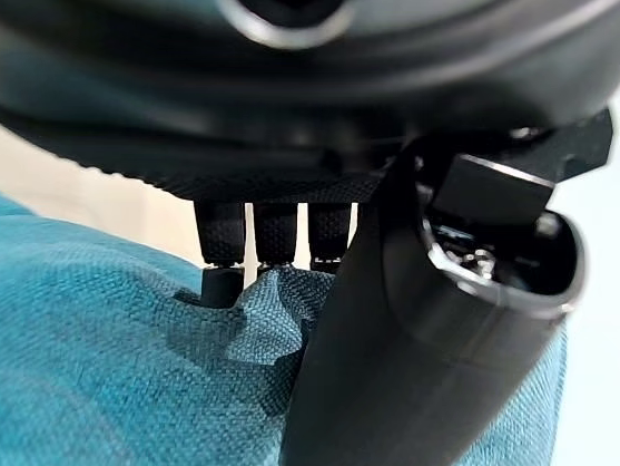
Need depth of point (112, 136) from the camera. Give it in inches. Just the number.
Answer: 2.5
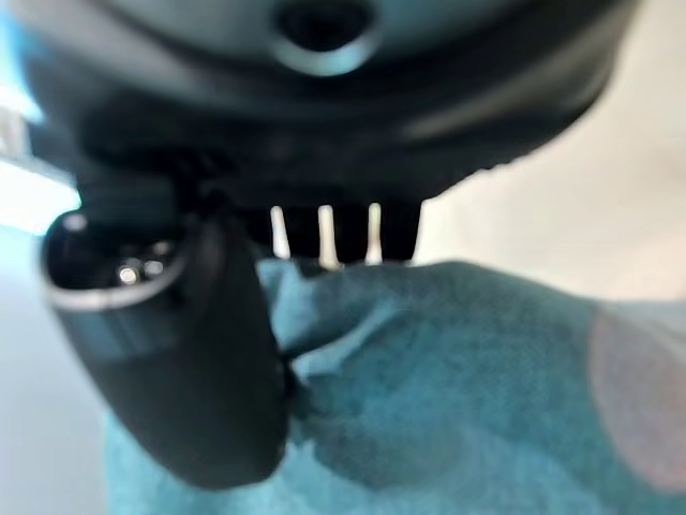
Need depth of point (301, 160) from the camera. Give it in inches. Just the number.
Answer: 2.5
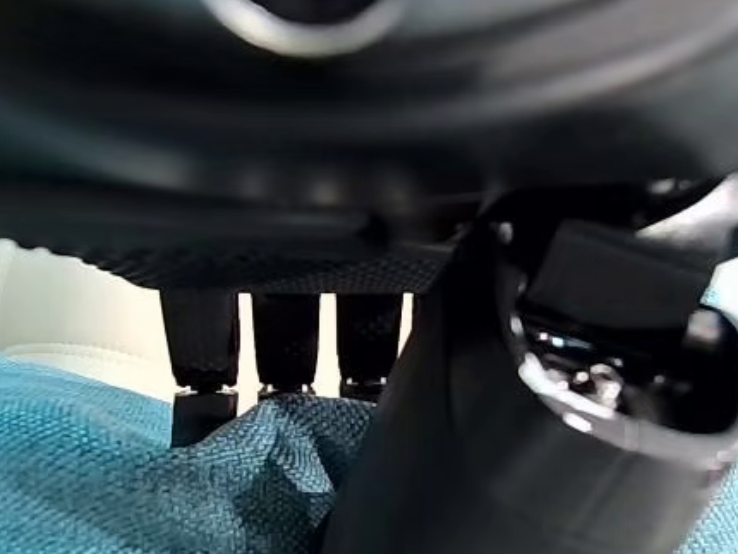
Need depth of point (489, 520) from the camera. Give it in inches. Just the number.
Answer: 2.6
